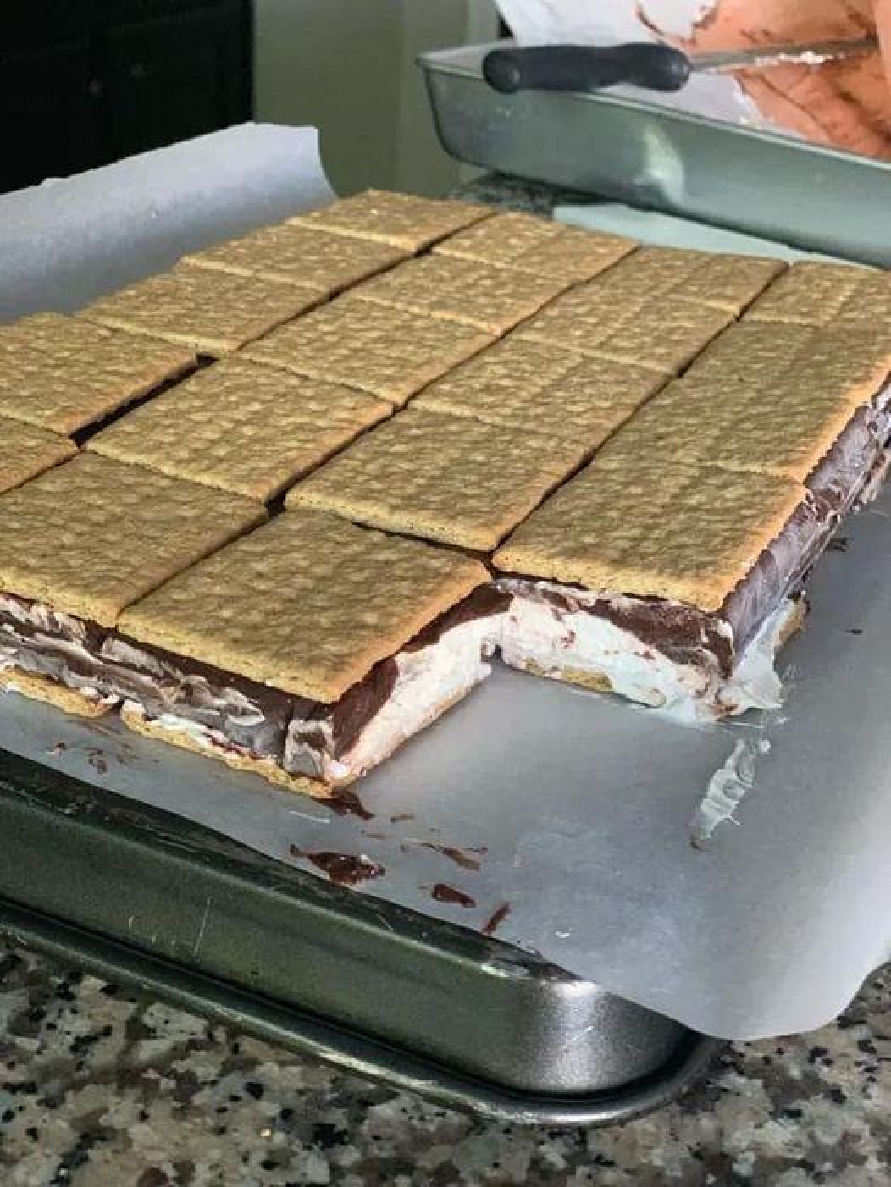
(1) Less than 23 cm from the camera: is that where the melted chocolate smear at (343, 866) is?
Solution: No.
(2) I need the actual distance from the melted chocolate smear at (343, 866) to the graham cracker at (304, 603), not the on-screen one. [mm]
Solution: About 76 mm.
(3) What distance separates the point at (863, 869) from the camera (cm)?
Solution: About 54.1 cm.
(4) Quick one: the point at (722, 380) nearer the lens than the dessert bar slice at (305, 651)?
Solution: No.
